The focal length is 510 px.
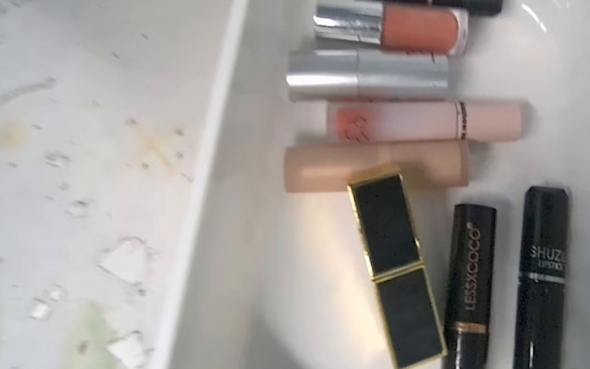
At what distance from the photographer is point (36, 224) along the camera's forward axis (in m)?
0.28

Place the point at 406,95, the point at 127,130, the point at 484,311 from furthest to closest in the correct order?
1. the point at 127,130
2. the point at 406,95
3. the point at 484,311

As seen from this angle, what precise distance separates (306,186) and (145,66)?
0.11m

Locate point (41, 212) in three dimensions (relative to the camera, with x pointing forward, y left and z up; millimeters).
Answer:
(277, 114, -9)

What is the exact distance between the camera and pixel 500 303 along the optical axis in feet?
0.80

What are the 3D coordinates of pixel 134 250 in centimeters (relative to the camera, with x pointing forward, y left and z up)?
(26.9, 7.1, -2.6)

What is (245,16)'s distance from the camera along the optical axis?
0.20 meters

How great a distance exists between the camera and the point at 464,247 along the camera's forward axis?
0.23m

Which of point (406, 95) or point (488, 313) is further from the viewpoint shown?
point (406, 95)

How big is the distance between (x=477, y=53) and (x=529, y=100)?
0.04m

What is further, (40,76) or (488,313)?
(40,76)

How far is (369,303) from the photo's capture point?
0.821 ft

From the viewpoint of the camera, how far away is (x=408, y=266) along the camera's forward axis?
22.3 cm

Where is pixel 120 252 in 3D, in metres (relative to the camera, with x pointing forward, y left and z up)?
(0.270, 0.077, -0.027)

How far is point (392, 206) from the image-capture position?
22.5 cm

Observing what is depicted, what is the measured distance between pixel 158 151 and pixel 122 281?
2.25 inches

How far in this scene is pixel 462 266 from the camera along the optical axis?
225 mm

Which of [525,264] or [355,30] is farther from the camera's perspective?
[355,30]

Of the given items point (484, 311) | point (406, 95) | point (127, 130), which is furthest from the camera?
point (127, 130)

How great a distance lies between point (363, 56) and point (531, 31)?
0.10m

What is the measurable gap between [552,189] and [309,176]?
0.12 meters

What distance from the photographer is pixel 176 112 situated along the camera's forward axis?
277 mm

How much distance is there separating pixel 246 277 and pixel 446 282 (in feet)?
0.30
